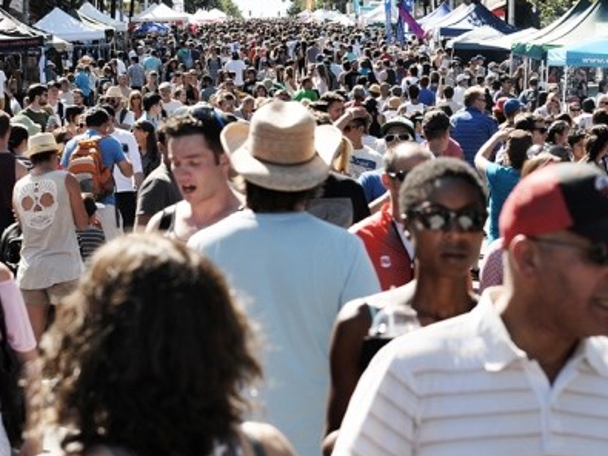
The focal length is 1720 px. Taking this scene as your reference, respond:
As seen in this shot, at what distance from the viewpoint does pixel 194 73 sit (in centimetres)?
2882

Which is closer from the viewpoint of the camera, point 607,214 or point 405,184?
point 607,214

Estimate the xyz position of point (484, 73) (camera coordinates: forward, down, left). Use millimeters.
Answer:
(39867, -3584, -4174)

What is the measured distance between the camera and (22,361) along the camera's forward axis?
571 cm

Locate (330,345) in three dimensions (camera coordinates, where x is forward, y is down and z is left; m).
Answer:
(4.65, 0.32, -0.07)

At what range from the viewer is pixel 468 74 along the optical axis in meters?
31.3

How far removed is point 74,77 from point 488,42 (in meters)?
10.8

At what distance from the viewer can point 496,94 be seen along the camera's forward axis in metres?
28.1

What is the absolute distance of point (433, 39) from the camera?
56.4 meters

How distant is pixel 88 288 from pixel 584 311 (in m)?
0.88

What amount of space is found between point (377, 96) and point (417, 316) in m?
17.3

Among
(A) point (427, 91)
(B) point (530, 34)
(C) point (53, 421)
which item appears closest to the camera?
(C) point (53, 421)

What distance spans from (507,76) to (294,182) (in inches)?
1248

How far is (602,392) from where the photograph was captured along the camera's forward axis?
10.3 ft

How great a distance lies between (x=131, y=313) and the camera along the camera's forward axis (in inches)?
109

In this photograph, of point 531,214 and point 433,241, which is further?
point 433,241

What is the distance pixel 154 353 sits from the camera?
2755 mm

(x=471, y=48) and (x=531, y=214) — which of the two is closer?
(x=531, y=214)

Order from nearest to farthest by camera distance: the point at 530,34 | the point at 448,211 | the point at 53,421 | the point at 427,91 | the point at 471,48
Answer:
1. the point at 53,421
2. the point at 448,211
3. the point at 427,91
4. the point at 530,34
5. the point at 471,48

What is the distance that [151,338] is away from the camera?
2770 millimetres

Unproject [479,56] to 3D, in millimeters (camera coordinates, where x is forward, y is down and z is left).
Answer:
(49108, -4900, -5011)

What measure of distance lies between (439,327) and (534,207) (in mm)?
282

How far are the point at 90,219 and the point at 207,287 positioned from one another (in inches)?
289
